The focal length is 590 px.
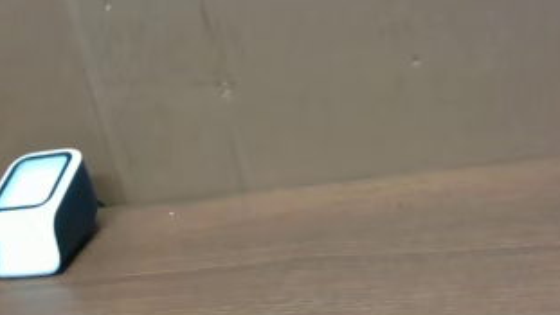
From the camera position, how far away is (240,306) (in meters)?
0.45

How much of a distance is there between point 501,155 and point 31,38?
0.51 meters

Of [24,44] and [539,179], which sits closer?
[539,179]

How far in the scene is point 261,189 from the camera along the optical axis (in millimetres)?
654

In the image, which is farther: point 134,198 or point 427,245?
point 134,198

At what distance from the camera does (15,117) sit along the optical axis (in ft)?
2.21

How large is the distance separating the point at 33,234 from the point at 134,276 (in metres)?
0.11

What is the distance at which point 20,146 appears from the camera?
68.6cm

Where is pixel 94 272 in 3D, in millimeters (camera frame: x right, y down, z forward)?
(-177, 110, 541)

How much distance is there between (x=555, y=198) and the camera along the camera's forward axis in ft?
1.70

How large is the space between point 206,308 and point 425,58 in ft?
1.03

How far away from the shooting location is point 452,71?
0.58 metres

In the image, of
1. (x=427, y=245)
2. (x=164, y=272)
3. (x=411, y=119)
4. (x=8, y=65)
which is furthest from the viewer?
(x=8, y=65)

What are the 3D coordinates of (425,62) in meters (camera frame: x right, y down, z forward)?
(0.138, -0.090, 0.577)

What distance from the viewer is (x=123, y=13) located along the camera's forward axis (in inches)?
23.85

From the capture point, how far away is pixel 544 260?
1.428 feet

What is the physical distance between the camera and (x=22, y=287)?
0.54 meters

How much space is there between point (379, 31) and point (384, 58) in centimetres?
2.6

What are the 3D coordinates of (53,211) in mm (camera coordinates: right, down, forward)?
(-215, 51, 541)

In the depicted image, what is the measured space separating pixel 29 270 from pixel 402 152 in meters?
0.39

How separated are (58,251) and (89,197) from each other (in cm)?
8.6

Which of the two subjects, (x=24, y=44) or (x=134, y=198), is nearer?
(x=24, y=44)

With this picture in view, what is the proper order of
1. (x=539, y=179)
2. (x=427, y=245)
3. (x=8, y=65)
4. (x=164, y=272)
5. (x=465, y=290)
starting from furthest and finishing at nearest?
(x=8, y=65)
(x=539, y=179)
(x=164, y=272)
(x=427, y=245)
(x=465, y=290)
